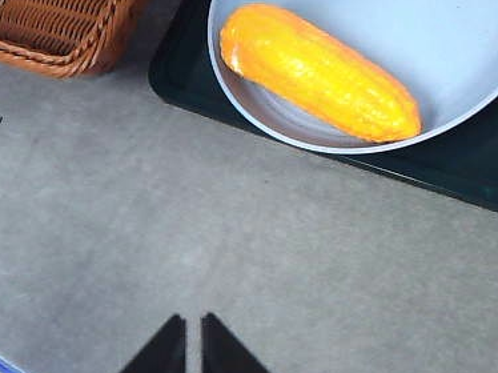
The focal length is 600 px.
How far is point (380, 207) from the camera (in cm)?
34.3
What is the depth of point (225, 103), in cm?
40.0
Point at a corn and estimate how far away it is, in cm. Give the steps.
Location: (273, 48)
Edges: (227, 22), (419, 128)
Size in the image = √((419 - 227)² + (128 - 22)²) = 219 px
True size ≈ 12.7 cm
Depth = focal length × true size / size in the image = 600 × 12.7 / 219 = 34.8 cm
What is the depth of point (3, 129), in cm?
47.3
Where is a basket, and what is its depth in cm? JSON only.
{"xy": [44, 1], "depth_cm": 48.4}
